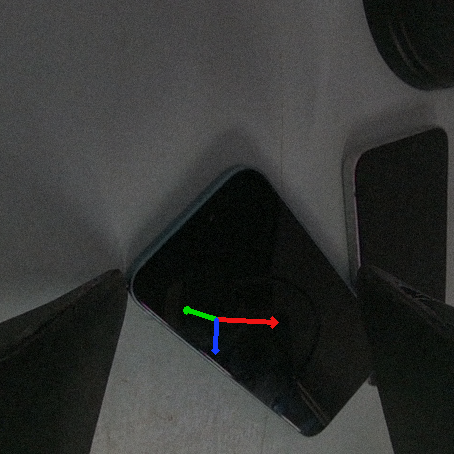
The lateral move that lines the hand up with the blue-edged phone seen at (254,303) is 0.8 cm right.
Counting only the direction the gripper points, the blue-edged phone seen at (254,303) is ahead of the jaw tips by 0.9 cm.
